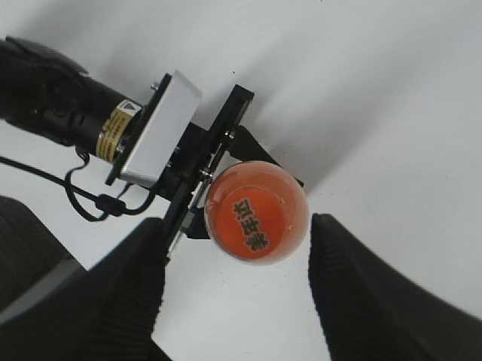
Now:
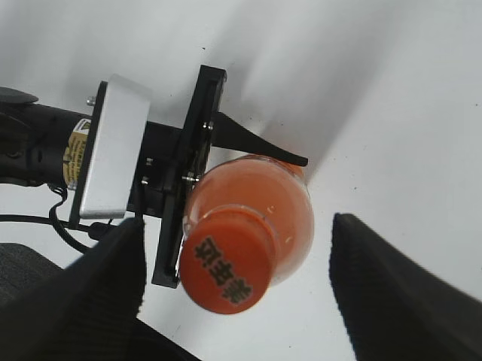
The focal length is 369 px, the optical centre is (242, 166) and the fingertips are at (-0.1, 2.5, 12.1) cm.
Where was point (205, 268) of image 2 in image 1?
[238, 220]
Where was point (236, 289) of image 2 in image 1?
[257, 240]
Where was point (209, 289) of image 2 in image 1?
[237, 236]
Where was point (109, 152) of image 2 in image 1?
[158, 128]
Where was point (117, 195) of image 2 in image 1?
[154, 167]
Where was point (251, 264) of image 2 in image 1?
[272, 224]
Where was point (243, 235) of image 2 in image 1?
[271, 202]
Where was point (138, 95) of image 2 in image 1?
[193, 93]
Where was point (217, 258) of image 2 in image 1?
[249, 215]
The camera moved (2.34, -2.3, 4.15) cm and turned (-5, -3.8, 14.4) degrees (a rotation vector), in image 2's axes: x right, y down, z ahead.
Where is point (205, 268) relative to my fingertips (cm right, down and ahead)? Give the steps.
Match in image 1: (238, 220)
Lens distortion: small
Corrected for the turn = (238, 220) rotated by (5, 3.8, -14.4) degrees = (272, 184)
Shift in y = 184 - 268 = -84 px
Pixels from centre = 184 - 166 = 18 px
Depth = (focal length * move down - pixels from centre * move ahead) / shift = (369 * (-2.3) - 18 * 4.15) / (-84) = (-848.7 - 74.7) / (-84) = -923.4 / (-84) = 11.0 cm
Right of the camera = (x - centre x) * depth / focal length = (205 - 242) * 11.0 / 369 = -1.1 cm
Down from the camera = (y - centre y) * depth / focal length = (268 - 166) * 11.0 / 369 = 3.0 cm
From the fingertips = (right, down, depth) - fingertips = (-1.1, 3.0, 11.0) - (-0.1, 2.5, 12.1) = (-1.0, 0.5, -1.1) cm
If I closed now, would that point be between the fingertips? yes
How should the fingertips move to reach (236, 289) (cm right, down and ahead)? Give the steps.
Match in image 1: (257, 240)
Lens distortion: small
Corrected for the turn = (257, 240) rotated by (5, 3.8, -14.4) degrees = (295, 199)
Shift in y = 199 - 289 = -90 px
Pixels from centre = 199 - 166 = 33 px
Depth = (focal length * move down - pixels from centre * move ahead) / shift = (369 * (-2.3) - 33 * 4.15) / (-90) = (-848.7 - 136.95) / (-90) = -985.65 / (-90) = 11.0 cm
Right of the camera = (x - centre x) * depth / focal length = (236 - 242) * 11.0 / 369 = -0.2 cm
Down from the camera = (y - centre y) * depth / focal length = (289 - 166) * 11.0 / 369 = 3.7 cm
From the fingertips = (right, down, depth) - fingertips = (-0.2, 3.7, 11.0) - (-0.1, 2.5, 12.1) = (-0.1, 1.2, -1.1) cm
If I closed now, would that point be between the fingertips? yes
